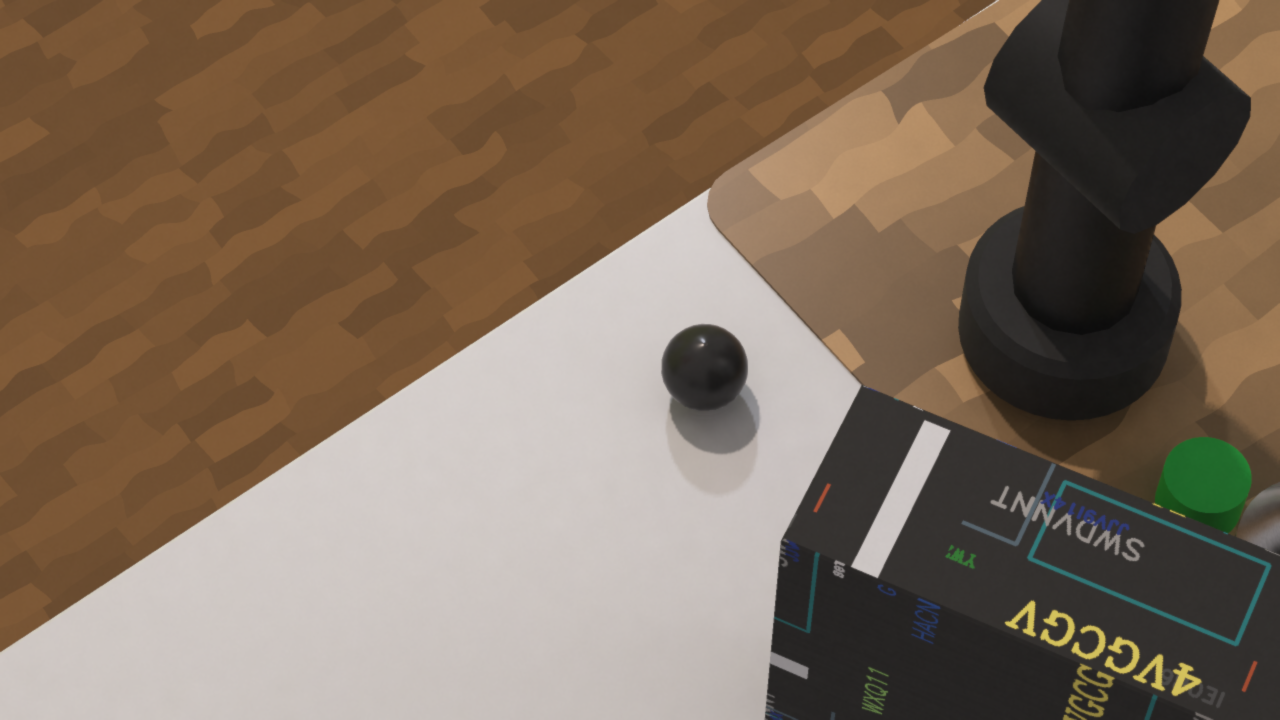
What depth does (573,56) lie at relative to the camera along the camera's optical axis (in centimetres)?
203.2

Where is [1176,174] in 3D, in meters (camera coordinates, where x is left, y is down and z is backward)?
(-0.165, -0.057, -0.918)

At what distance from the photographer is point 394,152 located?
1.990m

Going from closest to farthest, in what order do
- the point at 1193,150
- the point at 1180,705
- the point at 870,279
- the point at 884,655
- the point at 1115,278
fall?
the point at 1180,705
the point at 884,655
the point at 1193,150
the point at 1115,278
the point at 870,279

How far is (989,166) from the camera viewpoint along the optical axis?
3.556 feet

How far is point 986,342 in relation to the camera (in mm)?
1011

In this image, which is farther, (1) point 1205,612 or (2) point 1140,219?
(2) point 1140,219

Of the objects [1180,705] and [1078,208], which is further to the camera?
[1078,208]

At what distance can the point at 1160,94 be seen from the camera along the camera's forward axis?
893 millimetres

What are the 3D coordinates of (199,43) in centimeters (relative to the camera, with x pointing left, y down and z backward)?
(30.1, -21.6, -203.7)

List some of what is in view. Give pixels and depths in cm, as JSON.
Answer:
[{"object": "cylinder", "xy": [1205, 482], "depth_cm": 99.2}]

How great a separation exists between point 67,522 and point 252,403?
0.453ft

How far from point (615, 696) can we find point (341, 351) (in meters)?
0.958

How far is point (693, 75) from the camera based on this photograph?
202.4 cm

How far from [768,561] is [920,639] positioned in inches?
6.88

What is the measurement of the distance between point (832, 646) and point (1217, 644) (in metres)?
0.114

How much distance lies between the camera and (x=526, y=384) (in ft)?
3.401

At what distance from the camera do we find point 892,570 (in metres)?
0.815
